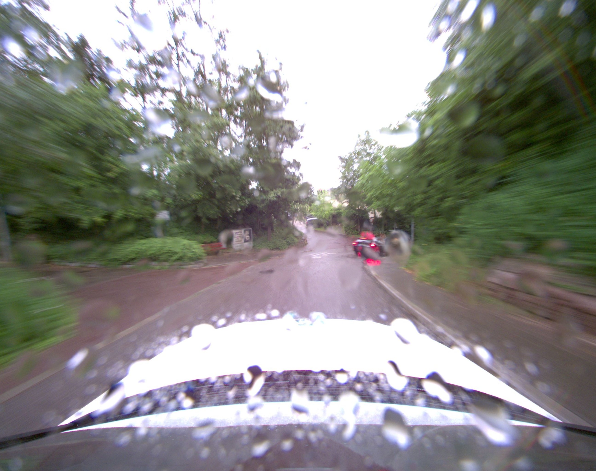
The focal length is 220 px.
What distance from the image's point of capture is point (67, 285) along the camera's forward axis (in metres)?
3.87

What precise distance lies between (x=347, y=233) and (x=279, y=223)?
13198mm

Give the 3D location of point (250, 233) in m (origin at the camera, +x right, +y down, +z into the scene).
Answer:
(-3.80, -0.03, 16.32)

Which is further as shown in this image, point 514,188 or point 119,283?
point 119,283

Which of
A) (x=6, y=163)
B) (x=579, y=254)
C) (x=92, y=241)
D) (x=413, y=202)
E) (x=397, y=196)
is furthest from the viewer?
(x=92, y=241)

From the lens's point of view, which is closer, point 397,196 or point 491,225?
point 491,225

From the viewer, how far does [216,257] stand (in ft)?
44.3

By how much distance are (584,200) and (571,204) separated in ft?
0.42

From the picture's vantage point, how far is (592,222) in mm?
2855

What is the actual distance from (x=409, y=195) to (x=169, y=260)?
35.5ft

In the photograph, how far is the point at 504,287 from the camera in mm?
4139

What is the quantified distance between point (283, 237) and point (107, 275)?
41.3ft

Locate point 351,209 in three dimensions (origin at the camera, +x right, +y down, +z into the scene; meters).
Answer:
(6.50, -3.30, 29.76)

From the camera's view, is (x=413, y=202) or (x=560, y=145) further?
(x=413, y=202)

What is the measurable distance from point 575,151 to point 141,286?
10.7 meters

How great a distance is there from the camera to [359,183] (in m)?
9.74

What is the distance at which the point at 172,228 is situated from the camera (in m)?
14.2

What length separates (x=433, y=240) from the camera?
8106mm

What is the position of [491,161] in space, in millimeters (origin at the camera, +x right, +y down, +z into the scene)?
(4167, -1593, 4923)

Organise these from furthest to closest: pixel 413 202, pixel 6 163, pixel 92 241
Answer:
pixel 92 241 → pixel 413 202 → pixel 6 163

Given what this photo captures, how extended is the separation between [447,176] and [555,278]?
3527mm

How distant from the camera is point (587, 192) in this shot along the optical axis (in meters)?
2.98

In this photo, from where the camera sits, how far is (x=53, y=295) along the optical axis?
365 centimetres
